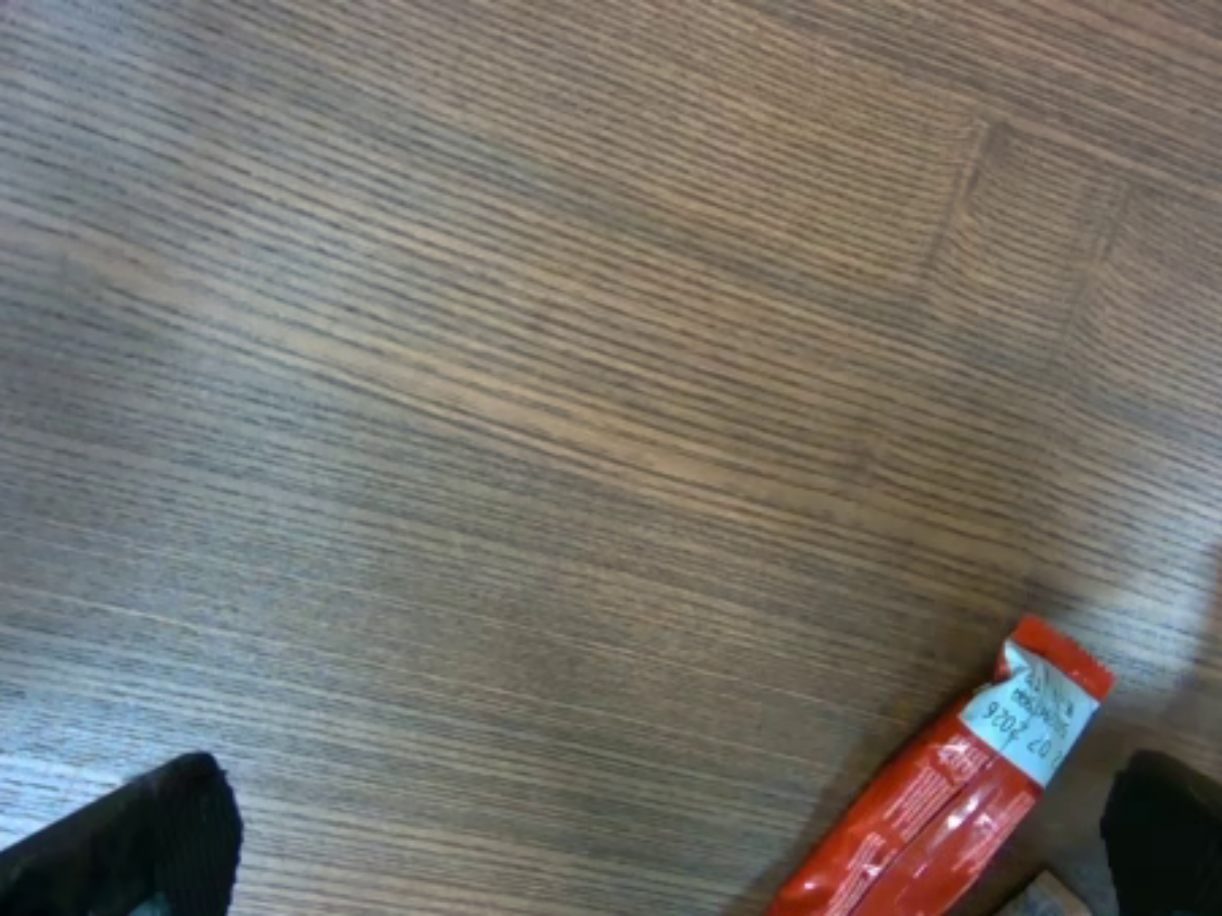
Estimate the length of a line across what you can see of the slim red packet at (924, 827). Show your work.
Actual size ~ 3.0 cm
Edges: (873, 784), (979, 872)
Size in the image = sqrt((979 - 873)**2 + (872 - 784)**2) = 138 px
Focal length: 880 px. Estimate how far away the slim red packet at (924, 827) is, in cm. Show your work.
Depth = focal length * actual size / size in the image = 880 * 3.0 / 138 = 19.1 cm
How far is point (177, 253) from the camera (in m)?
0.170
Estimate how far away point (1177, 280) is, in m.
0.204
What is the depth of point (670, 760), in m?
0.200
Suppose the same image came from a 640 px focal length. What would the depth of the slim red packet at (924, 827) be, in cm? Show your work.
Depth = focal length * actual size / size in the image = 640 * 3.0 / 138 = 13.9 cm
